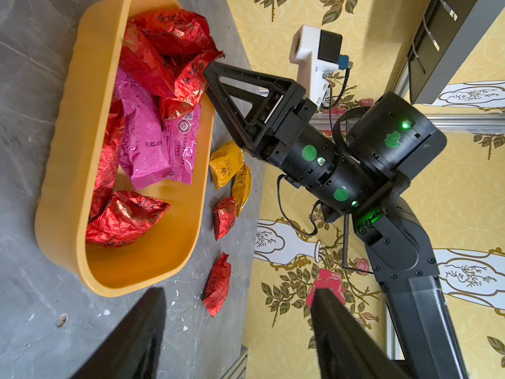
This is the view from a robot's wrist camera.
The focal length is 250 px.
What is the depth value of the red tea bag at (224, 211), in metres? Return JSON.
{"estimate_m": 0.481}
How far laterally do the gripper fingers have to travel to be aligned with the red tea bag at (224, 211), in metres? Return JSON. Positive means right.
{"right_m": -0.019}
